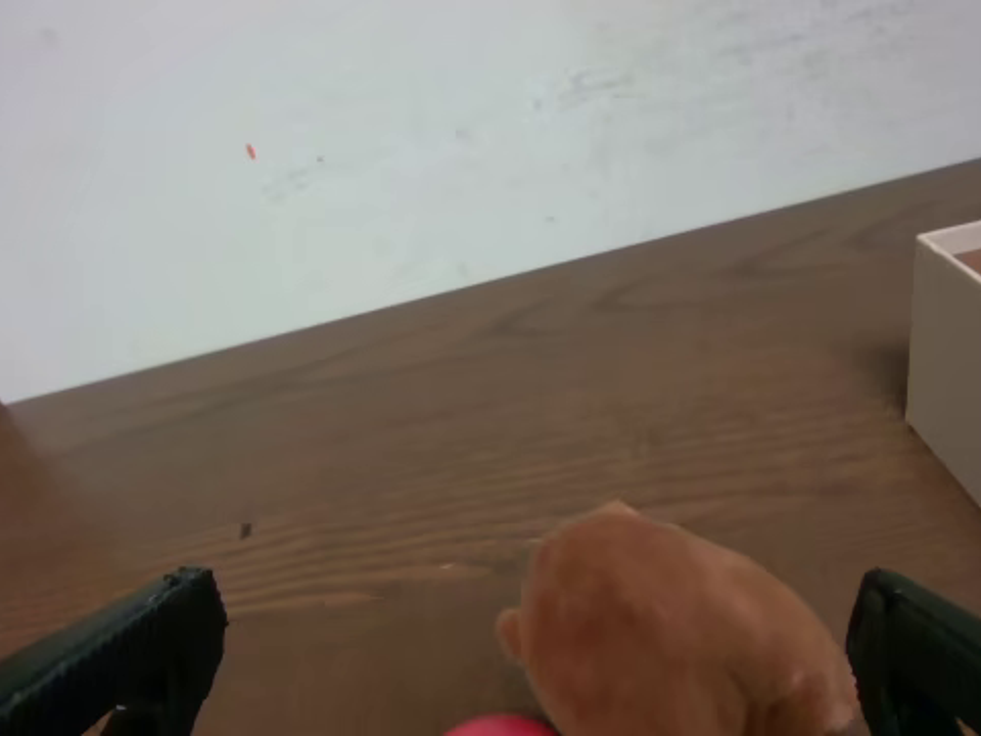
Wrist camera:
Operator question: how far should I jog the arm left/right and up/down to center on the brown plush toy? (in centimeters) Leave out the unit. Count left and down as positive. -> [-3.9, 7.4]
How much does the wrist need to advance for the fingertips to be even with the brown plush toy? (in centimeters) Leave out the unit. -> 5.8
